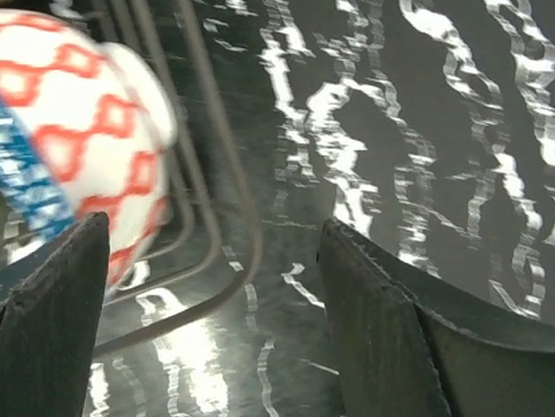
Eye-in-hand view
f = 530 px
measured fingertip distance to the dish rack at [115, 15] ... 0.168 m
